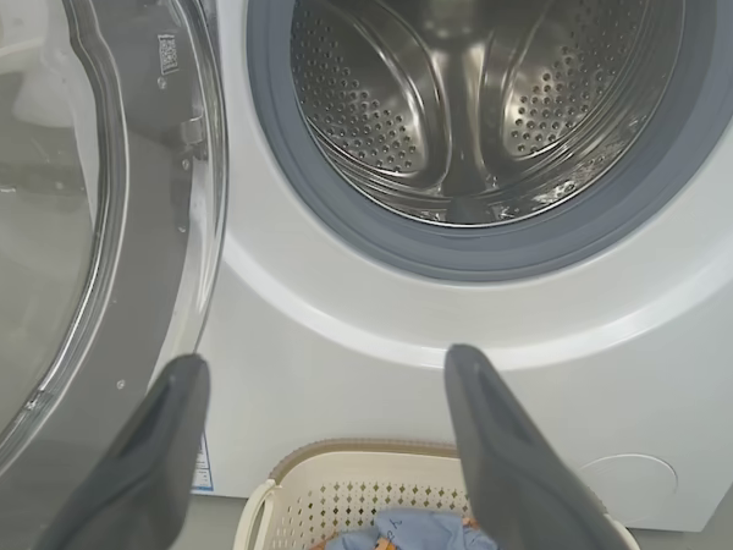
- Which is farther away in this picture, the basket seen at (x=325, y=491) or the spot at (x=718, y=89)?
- I think the basket seen at (x=325, y=491).
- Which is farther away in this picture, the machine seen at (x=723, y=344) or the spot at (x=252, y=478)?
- I think the spot at (x=252, y=478).
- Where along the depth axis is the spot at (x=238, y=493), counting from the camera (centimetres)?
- Roughly 59.9 cm.
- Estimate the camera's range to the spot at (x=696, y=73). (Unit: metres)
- It's roughly 0.393 m from the lens.
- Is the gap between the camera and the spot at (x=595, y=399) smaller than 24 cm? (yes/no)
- No.
